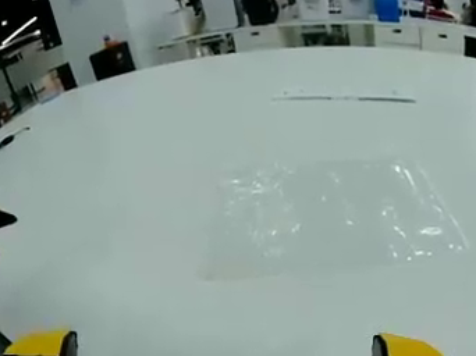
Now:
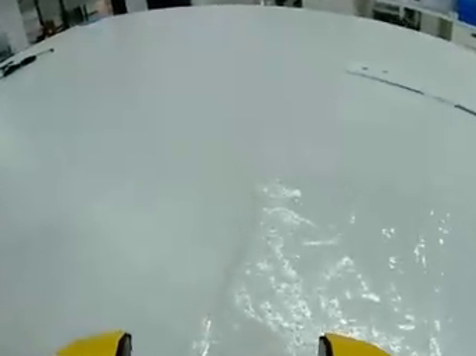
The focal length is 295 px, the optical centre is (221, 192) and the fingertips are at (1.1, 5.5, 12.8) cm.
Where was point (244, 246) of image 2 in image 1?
[215, 228]
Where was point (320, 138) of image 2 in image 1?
[257, 145]
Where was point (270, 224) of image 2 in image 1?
[233, 201]
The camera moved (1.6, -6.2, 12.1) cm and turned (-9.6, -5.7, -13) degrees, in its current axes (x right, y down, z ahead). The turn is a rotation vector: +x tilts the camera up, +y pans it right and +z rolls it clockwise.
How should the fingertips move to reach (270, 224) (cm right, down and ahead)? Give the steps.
Same point in image 1: (233, 201)
Lens distortion: small
Without the rotation = (233, 201) rotated by (9.6, 5.7, 13) degrees = (266, 157)
Shift in y = 157 - 224 = -67 px
Pixels from centre = 157 - 192 = -35 px
Depth = (focal length * move down - pixels from centre * move ahead) / shift = (295 * (-6.2) - (-35) * 12.1) / (-67) = (-1829 - (-423.5)) / (-67) = -1405.5 / (-67) = 21.0 cm
Right of the camera = (x - centre x) * depth / focal length = (270 - 221) * 21.0 / 295 = 3.5 cm
Down from the camera = (y - centre y) * depth / focal length = (224 - 192) * 21.0 / 295 = 2.3 cm
From the fingertips = (right, down, depth) - fingertips = (3.5, 2.3, 21.0) - (1.1, 5.5, 12.8) = (2.4, -3.2, 8.2) cm
Would closing now pinch that exact spot? no
